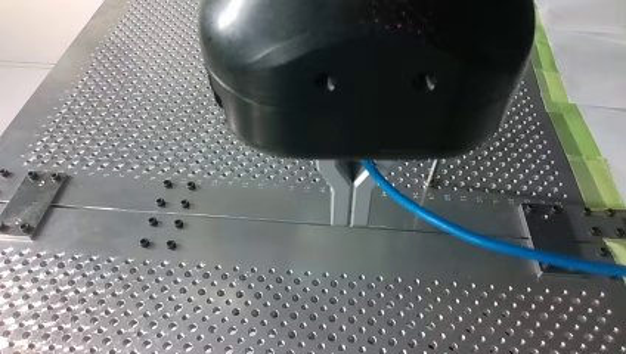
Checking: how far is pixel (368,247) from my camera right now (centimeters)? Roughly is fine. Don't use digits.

fifty-two centimetres

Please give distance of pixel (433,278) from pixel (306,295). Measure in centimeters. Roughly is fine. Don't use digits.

fourteen centimetres

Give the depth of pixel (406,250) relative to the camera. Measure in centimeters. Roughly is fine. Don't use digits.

fifty-two centimetres

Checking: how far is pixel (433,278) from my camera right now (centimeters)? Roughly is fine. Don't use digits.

fifty centimetres

